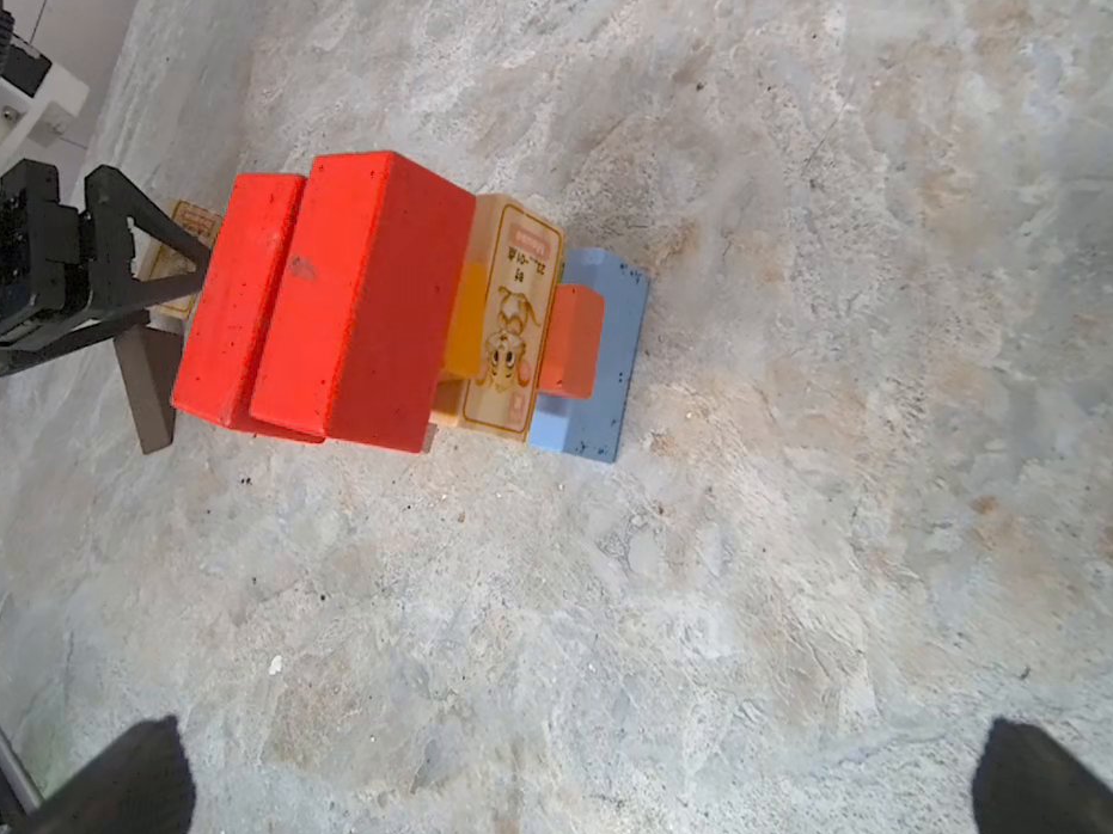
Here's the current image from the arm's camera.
How broad is the orange block at x=352, y=357? Reply in plain English. I'd estimate 3.8 cm.
In this image, which is closer: the blue block at x=575, y=427 or the orange block at x=352, y=357? Reply in plain English. The nearer one is the orange block.
Please estimate how far the orange block at x=352, y=357 lies from the blue block at x=575, y=427. Reply in plain English. ~9.1 cm
